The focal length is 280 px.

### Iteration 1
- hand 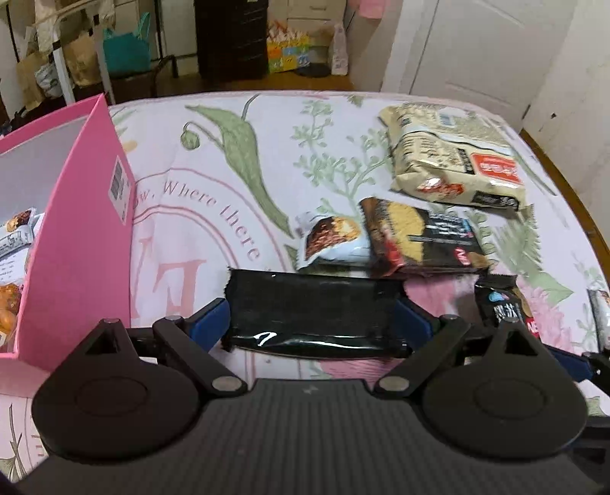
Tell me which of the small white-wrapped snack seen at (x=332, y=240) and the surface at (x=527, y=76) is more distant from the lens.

the surface at (x=527, y=76)

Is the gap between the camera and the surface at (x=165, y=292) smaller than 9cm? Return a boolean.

false


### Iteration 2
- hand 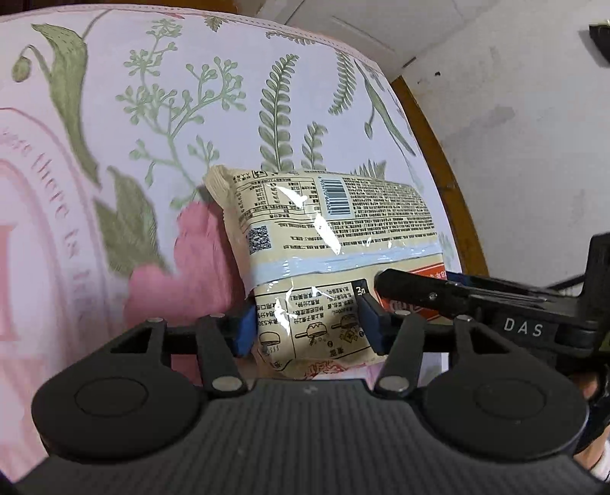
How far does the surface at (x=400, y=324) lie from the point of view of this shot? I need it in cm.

10cm

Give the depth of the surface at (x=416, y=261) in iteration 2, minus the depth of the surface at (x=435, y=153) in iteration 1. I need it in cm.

-8cm

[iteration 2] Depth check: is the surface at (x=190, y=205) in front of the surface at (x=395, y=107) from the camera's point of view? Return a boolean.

true

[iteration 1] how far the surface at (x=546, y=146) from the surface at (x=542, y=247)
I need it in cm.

153cm

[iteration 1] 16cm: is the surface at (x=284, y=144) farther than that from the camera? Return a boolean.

true

